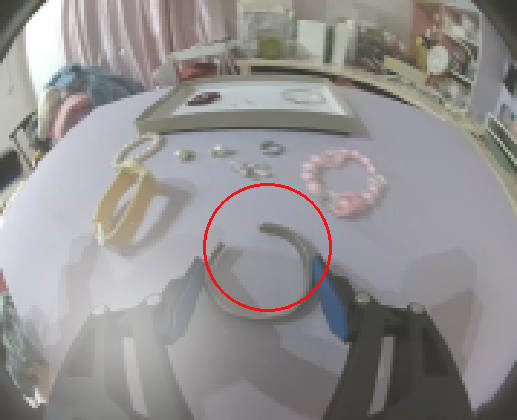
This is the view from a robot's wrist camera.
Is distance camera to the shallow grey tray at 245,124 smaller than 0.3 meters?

yes

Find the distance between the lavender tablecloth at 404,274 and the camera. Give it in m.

0.115 meters

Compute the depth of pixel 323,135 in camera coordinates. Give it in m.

0.222 meters

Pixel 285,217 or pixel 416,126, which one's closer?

pixel 285,217

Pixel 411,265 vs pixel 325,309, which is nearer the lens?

pixel 325,309

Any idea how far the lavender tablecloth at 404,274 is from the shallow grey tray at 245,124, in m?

0.225 meters

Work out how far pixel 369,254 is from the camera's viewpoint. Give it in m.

0.127 meters

